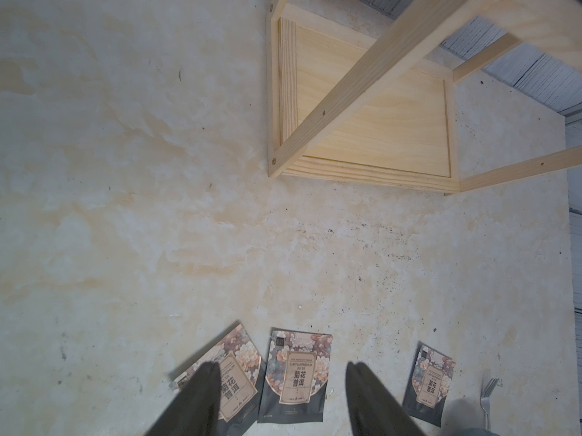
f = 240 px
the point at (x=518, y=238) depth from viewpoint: 48.2 cm
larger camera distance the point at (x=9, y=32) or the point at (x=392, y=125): The point at (x=392, y=125)
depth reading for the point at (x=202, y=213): 23.9 cm
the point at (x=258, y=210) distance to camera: 26.5 cm
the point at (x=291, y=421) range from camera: 25.4 cm
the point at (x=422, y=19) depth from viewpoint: 11.1 cm
